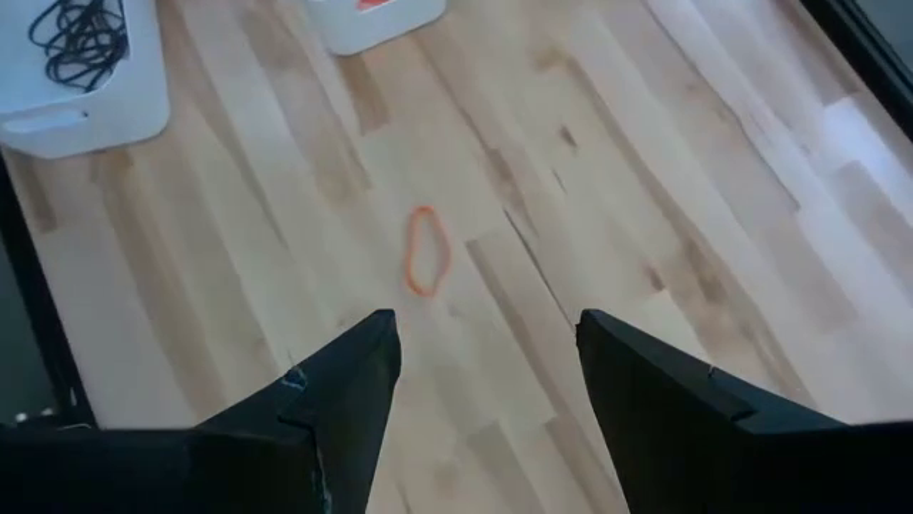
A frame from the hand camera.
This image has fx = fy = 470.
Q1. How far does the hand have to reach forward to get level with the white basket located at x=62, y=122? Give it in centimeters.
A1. approx. 26.7 centimeters

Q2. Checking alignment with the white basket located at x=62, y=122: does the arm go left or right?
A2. left

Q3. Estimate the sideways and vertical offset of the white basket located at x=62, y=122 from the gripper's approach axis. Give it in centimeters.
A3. 31.1 centimeters to the left, then 2.8 centimeters up

